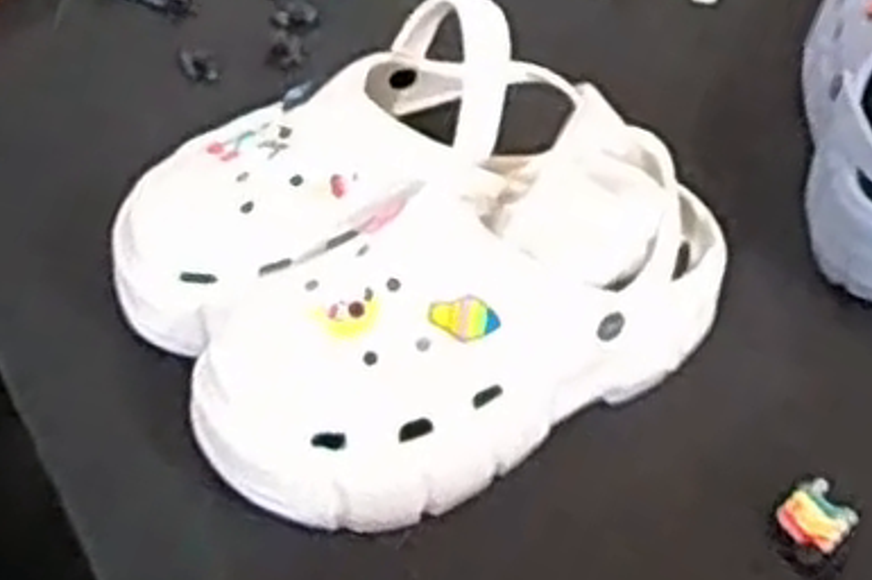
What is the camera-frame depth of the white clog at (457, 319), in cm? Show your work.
Edge pixels: (217, 476), (696, 196)
Physical size across the line of sight ≈ 25.3 cm
Size in the image = √((696 − 217)² + (476 − 196)²) = 555 px
Focal length ≈ 1400 px
Depth = focal length × physical size / size in the image = 1400 × 25.3 / 555 = 63.8 cm
